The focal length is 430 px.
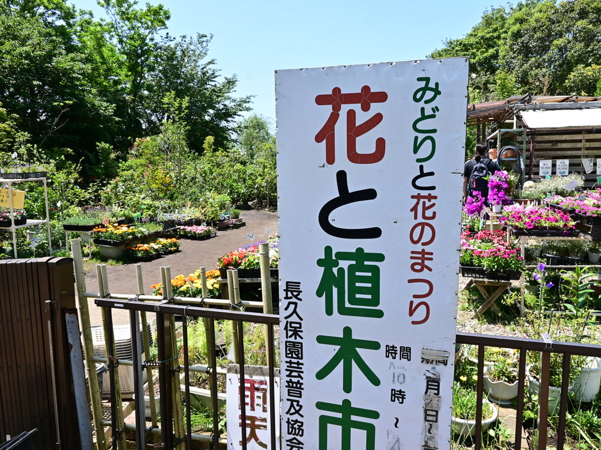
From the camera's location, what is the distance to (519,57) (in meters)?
26.2

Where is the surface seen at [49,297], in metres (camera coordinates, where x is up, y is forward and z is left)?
(-0.39, 2.34, 1.35)

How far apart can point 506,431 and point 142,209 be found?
36.6ft

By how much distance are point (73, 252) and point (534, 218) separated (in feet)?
15.2

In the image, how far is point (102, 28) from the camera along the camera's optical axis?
2742cm

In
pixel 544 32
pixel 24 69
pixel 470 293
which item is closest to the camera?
pixel 470 293

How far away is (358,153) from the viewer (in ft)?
5.46

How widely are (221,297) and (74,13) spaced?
89.5 feet

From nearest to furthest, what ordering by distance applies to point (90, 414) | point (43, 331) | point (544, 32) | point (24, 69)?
1. point (43, 331)
2. point (90, 414)
3. point (24, 69)
4. point (544, 32)

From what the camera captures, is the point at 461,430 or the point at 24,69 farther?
the point at 24,69

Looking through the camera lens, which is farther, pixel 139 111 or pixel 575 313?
pixel 139 111

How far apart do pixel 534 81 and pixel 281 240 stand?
28.3 meters

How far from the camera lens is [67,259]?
2405mm

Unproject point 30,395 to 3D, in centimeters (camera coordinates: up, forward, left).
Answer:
(-96, 243, 152)

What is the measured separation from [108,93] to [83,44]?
4009mm

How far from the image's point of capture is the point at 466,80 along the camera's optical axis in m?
1.48

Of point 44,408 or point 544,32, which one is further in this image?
point 544,32

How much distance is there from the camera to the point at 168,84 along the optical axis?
27.1 meters

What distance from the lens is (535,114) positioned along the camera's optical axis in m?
11.4

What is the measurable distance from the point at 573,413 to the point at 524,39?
2851cm

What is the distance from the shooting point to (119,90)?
86.6 feet

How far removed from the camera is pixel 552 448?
268 cm

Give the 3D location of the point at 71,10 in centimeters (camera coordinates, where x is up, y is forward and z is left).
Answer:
(1259, 2543, 1343)
